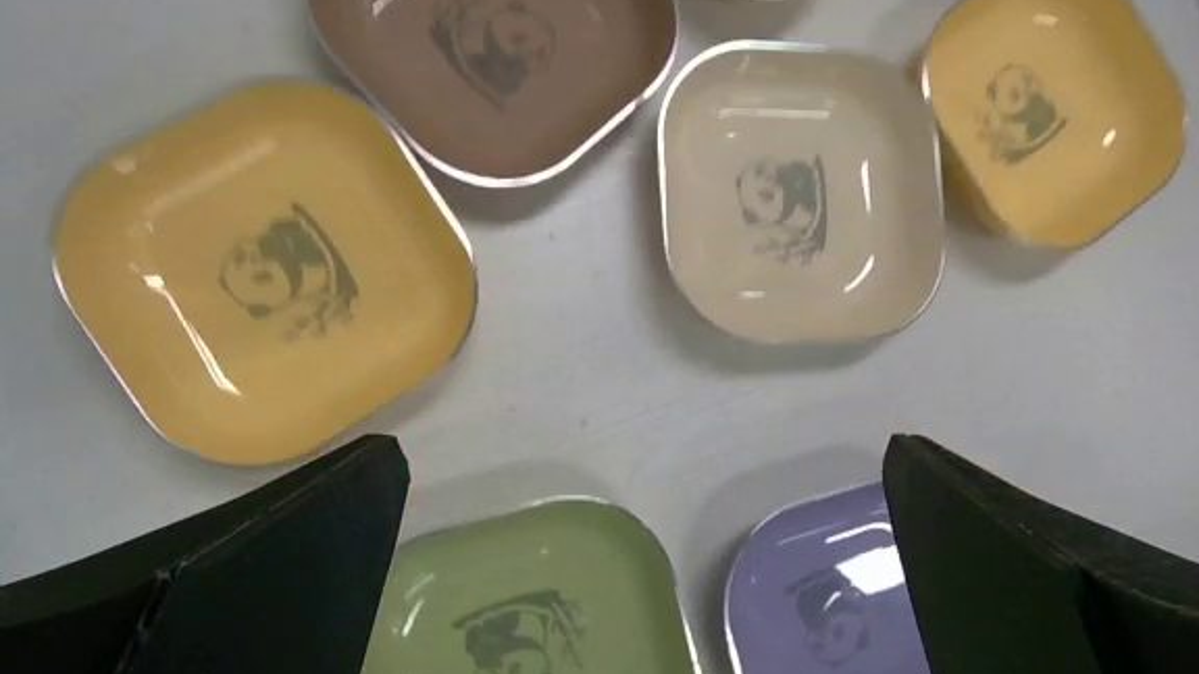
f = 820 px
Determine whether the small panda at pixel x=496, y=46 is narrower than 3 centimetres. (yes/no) no
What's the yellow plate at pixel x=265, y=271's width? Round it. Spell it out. fourteen centimetres
